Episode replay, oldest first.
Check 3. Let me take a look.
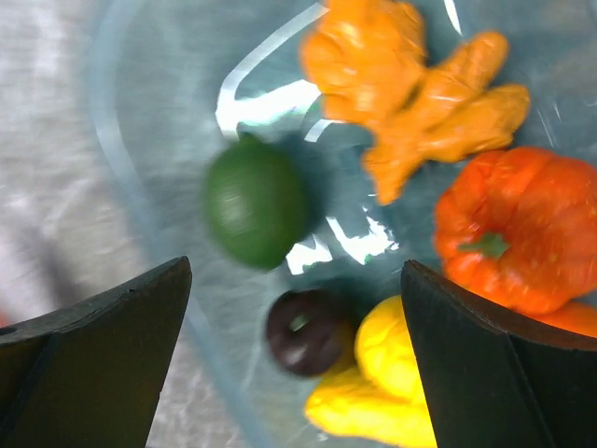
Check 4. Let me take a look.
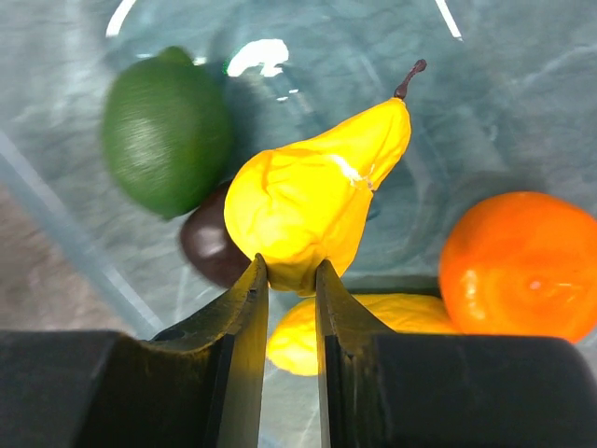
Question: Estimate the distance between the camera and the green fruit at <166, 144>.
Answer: It's 17.7 cm away.

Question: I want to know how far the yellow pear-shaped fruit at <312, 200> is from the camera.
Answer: I'd say 13.1 cm.

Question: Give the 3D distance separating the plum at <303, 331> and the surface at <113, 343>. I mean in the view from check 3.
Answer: Straight line: 14.3 cm.

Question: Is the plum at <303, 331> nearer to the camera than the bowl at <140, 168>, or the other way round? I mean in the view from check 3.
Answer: That's the plum.

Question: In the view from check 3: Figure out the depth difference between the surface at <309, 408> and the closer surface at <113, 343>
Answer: 15.7 cm, approximately.

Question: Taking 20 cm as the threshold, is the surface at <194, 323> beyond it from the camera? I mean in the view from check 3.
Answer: Yes

